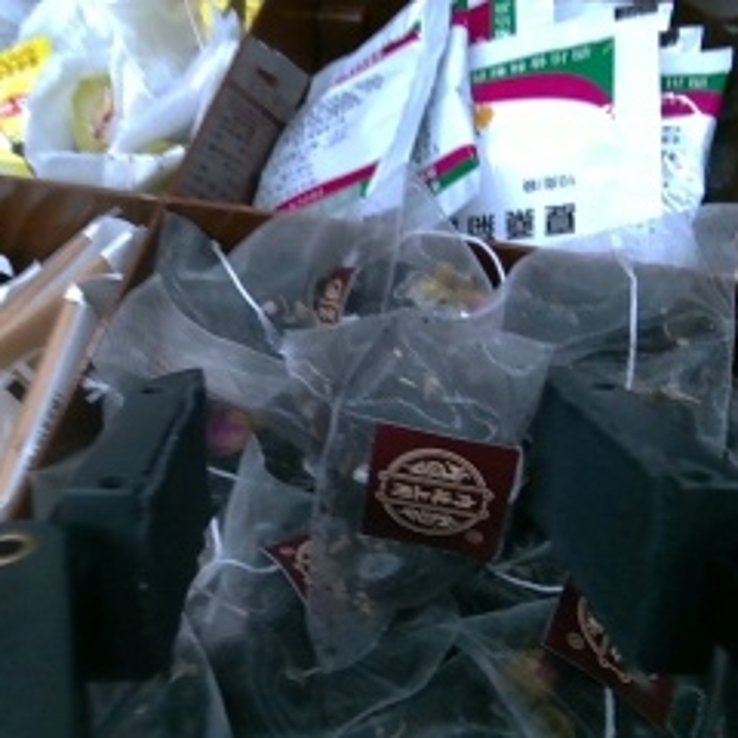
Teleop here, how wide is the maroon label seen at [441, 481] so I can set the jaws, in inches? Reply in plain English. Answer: Looks like 0.8 in.
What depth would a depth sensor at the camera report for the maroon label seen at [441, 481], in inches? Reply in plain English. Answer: Looks like 3.8 in.
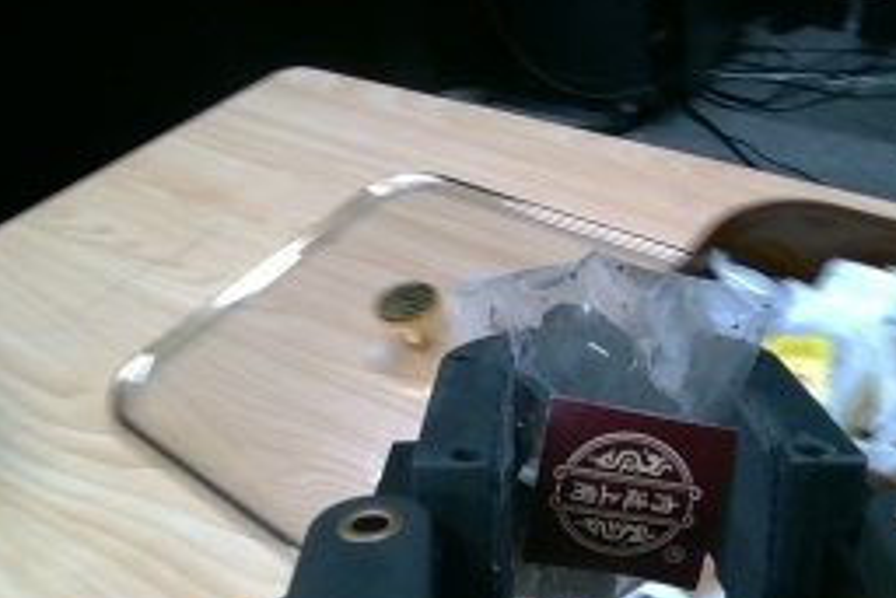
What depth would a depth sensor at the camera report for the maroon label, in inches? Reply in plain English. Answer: Looks like 3.4 in.
